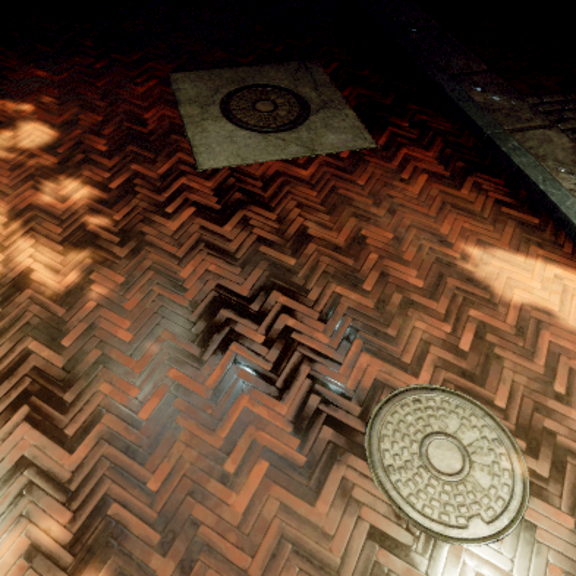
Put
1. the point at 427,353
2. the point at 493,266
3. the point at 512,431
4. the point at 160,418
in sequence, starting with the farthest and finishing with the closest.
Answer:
the point at 493,266
the point at 427,353
the point at 512,431
the point at 160,418

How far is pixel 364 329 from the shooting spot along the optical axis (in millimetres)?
3861

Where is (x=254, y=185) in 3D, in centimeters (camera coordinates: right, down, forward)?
(-37, -106, 480)

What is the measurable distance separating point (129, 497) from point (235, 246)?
225cm

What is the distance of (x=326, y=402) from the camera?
135 inches

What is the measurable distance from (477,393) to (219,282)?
2.15 m

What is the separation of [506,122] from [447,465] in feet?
13.8

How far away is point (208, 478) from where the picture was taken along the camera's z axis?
9.74ft

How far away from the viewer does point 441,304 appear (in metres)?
4.12

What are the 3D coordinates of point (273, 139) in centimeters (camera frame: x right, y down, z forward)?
(-19, -167, 531)

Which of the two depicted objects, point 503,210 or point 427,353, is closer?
point 427,353

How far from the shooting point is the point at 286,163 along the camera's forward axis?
5082 millimetres

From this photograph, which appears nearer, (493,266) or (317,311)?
(317,311)

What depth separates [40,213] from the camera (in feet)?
13.8

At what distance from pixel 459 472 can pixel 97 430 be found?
2.41m

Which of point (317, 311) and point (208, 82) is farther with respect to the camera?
point (208, 82)

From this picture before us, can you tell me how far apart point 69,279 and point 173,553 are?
7.52ft

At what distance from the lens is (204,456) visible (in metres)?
3.05

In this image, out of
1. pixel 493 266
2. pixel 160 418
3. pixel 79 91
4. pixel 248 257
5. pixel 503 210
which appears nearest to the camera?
pixel 160 418

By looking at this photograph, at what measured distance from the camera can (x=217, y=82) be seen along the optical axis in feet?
19.5

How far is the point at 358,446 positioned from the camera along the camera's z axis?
128 inches

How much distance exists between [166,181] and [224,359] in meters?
2.17

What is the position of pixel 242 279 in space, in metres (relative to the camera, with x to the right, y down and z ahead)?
(-0.41, -0.08, 4.02)
